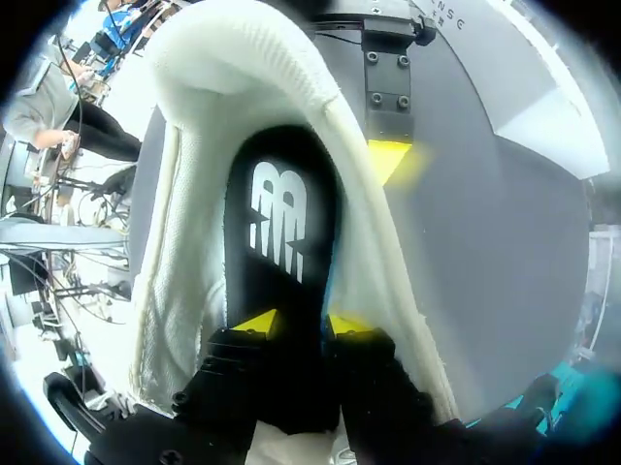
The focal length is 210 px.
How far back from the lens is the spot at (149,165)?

~6.3 inches

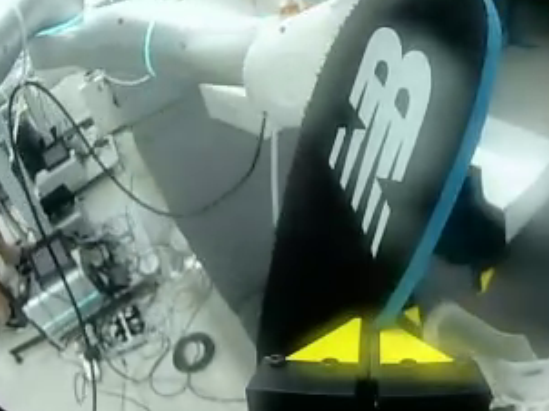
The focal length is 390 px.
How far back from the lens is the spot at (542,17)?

~138.9 inches

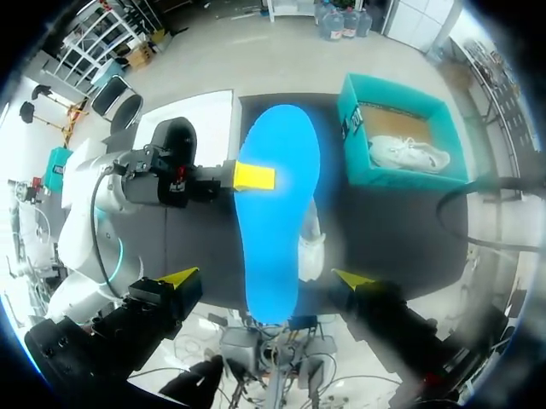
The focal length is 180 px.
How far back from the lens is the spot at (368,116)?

~18.6 inches

